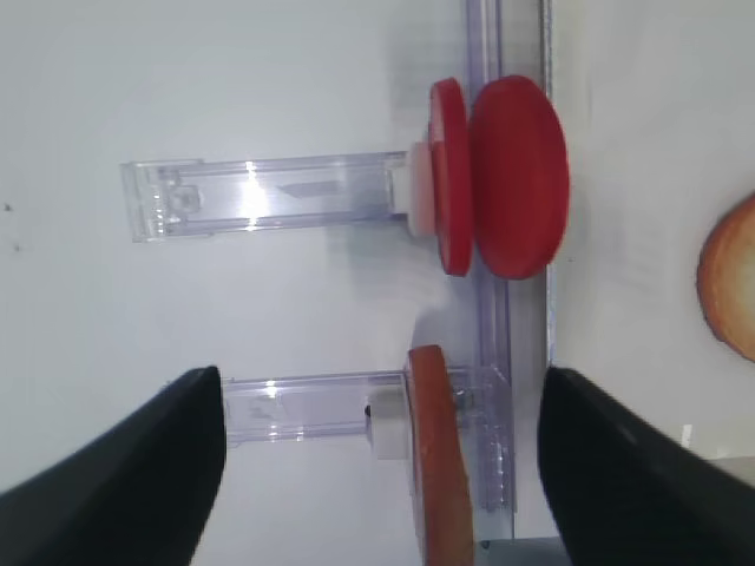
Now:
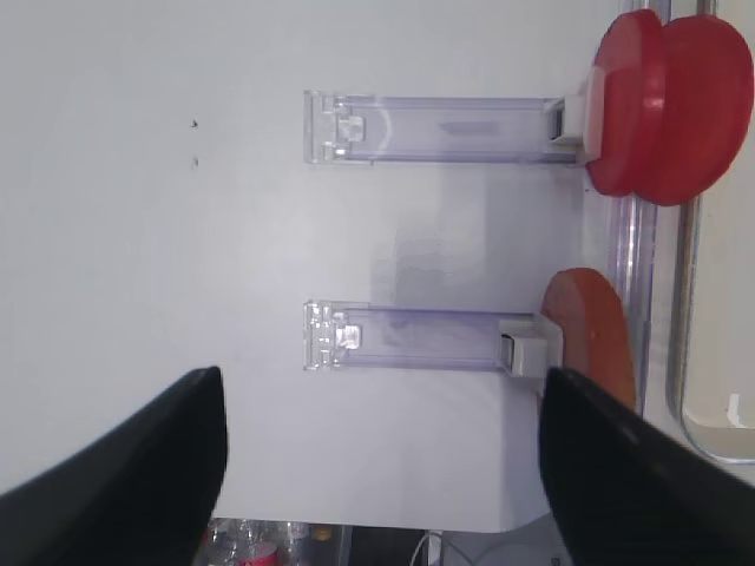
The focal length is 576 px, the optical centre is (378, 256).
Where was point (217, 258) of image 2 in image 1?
[58, 349]
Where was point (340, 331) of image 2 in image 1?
hidden
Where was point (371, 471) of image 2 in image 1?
[254, 541]
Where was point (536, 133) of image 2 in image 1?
[383, 189]
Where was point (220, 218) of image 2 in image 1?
[53, 307]
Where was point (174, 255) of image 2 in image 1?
[10, 350]
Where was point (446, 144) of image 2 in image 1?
[290, 207]
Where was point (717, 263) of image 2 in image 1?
[582, 306]
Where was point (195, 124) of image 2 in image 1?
[8, 208]
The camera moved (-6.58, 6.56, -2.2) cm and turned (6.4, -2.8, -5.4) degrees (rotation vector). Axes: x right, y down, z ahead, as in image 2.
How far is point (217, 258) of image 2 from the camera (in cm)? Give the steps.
In image 1: (58, 349)
Lens distortion: small
With the camera's turn undone = (58, 349) rotated by (-6.4, 2.8, 5.4) degrees = (77, 384)
Shift in x = 77 - 217 = -140 px
Pixels from centre = 77 - 378 = -301 px
Depth = (focal length · move right - pixels from centre · move ahead) / shift = (576 · (-6.58) - (-301) · (-2.2)) / (-140) = (-3790.08 - 662.2) / (-140) = -4452.28 / (-140) = 31.8 cm
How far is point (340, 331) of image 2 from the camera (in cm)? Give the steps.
In image 1: hidden, so can't triangulate
Depth ≈ 32.5 cm
